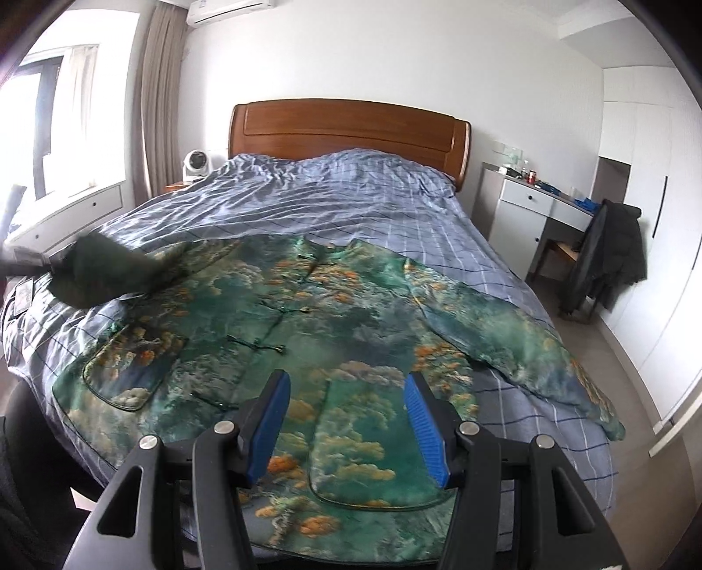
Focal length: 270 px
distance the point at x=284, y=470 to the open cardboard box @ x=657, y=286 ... not in the image
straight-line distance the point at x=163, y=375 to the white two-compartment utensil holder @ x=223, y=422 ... not found
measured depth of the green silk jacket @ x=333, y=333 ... 37.1 centimetres
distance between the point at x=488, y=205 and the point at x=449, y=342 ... 165.1 centimetres
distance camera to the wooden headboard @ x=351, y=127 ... 161.5 centimetres
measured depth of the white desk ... 137.5 centimetres
